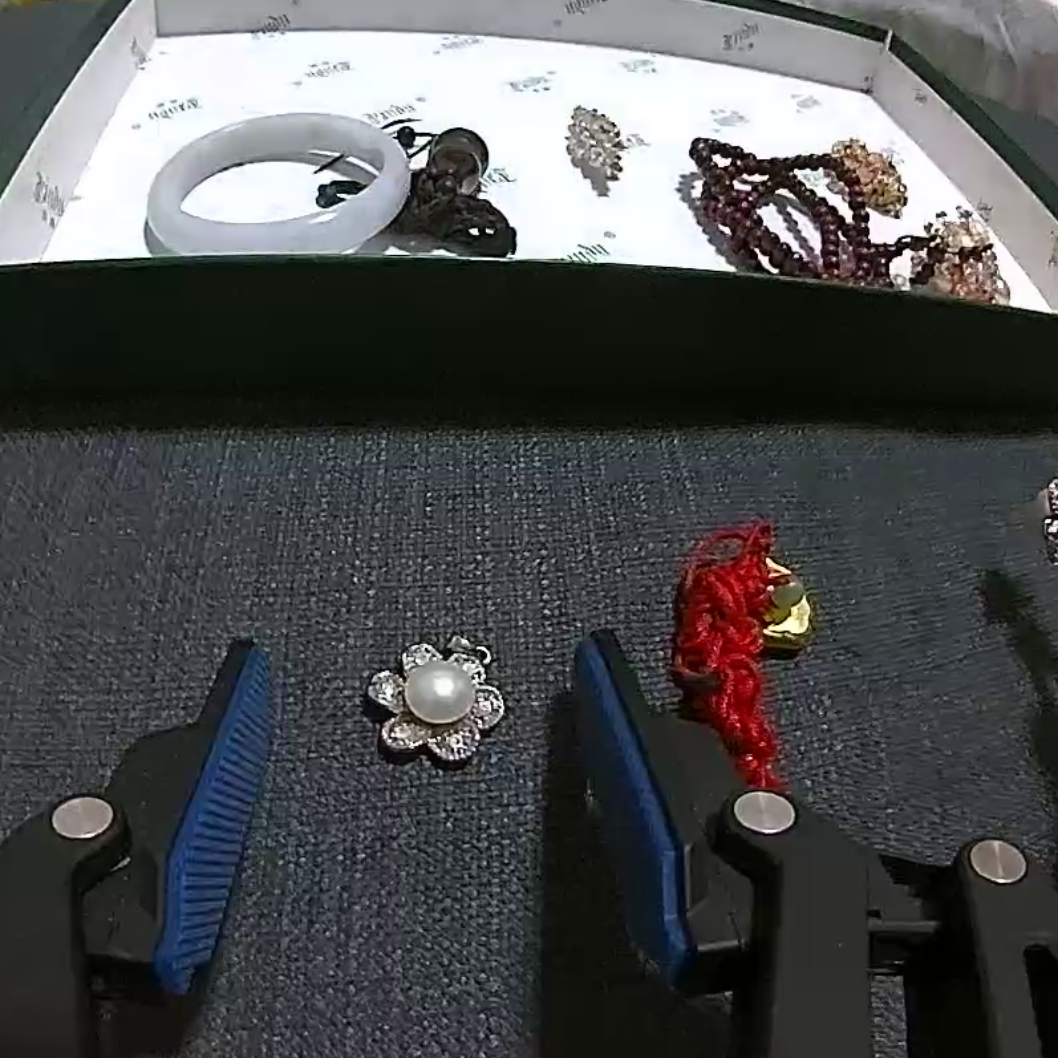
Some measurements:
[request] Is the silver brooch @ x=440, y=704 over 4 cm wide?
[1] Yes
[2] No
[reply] 2
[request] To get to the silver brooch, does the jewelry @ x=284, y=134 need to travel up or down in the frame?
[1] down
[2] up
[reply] 1
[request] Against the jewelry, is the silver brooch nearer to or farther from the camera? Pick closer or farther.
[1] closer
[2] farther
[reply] 1
